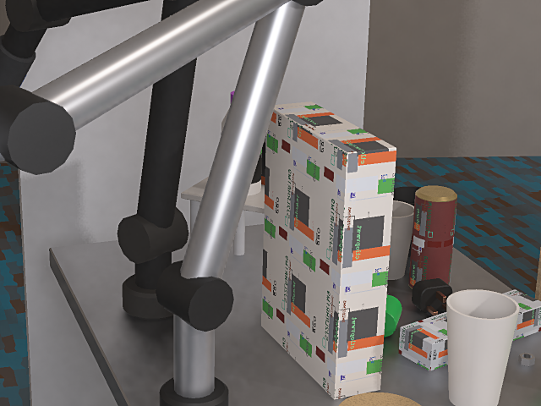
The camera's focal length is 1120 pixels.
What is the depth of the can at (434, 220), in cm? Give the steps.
Physical span ~ 11.8 cm
Edge pixels: (429, 278), (437, 186)
Span in the image = sqrt((437 - 429)**2 + (278 - 186)**2) = 92 px
Distance from the camera = focal length * physical span / span in the image = 1120 * 11.8 / 92 = 143.7 cm
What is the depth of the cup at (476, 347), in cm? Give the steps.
Physical span ~ 6.3 cm
Edge pixels: (448, 347), (510, 347)
Span in the image = 510 - 448 = 62 px
Distance from the camera = focal length * physical span / span in the image = 1120 * 6.3 / 62 = 113.8 cm
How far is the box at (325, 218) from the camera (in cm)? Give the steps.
Physical span ~ 29.1 cm
Edge pixels: (315, 380), (333, 113)
Span in the image = sqrt((333 - 315)**2 + (380 - 113)**2) = 268 px
Distance from the camera = focal length * physical span / span in the image = 1120 * 29.1 / 268 = 121.6 cm
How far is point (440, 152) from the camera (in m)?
4.24
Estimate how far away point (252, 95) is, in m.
1.05
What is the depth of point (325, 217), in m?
1.16
